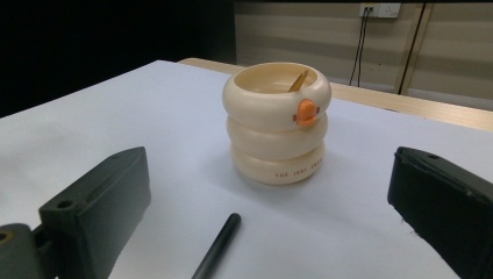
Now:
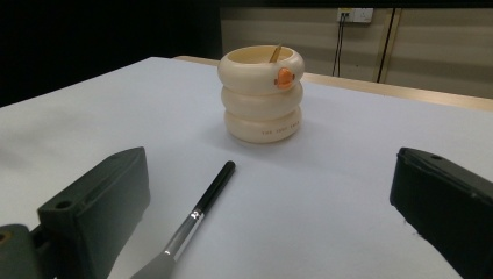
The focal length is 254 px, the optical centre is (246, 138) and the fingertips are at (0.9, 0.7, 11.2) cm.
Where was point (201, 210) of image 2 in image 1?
out of view
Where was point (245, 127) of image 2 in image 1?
[256, 166]
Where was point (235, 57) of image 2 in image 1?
[245, 80]
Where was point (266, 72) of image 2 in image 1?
[284, 105]
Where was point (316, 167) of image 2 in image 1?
[337, 221]
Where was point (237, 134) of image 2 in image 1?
[246, 173]
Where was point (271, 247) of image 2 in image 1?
out of view
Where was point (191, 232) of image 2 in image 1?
out of view
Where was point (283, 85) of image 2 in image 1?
[304, 122]
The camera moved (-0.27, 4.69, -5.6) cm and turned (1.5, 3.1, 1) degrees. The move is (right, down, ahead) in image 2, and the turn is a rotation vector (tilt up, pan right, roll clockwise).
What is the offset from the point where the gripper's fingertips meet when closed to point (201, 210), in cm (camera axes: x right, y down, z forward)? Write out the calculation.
Same point in image 1: out of view, so can't triangulate
Depth by eye ≈ 22.1 cm
Right of the camera = (x - centre x) · depth / focal length = (201 - 246) · 22.1 / 254 = -3.9 cm
Down from the camera = (y - centre y) · depth / focal length = (210 - 138) · 22.1 / 254 = 6.3 cm
Offset = (right, down, depth) - fingertips = (-3.9, 6.3, 22.1) - (0.9, 0.7, 11.2) = (-4.8, 5.6, 10.9) cm
Between the fingers? no
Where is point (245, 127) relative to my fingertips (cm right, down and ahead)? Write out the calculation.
Same point in image 1: (256, 166)
Lens distortion: small
Corrected for the turn = (256, 166) rotated by (-1.5, -3.1, -1) degrees = (243, 173)
Parallax in y = 173 - 127 = 46 px
Pixels from centre = 173 - 138 = 35 px
Depth = (focal length · move down - pixels from centre · move ahead) / parallax = (254 · 4.69 - 35 · (-5.6)) / 46 = (1191.26 - (-196)) / 46 = 1387.26 / 46 = 30.2 cm
Right of the camera ≈ 0.0 cm
Down from the camera ≈ -1.4 cm
Offset = (right, down, depth) - fingertips = (0.0, -1.4, 30.2) - (0.9, 0.7, 11.2) = (-0.9, -2.1, 19.0) cm
Between the fingers? no
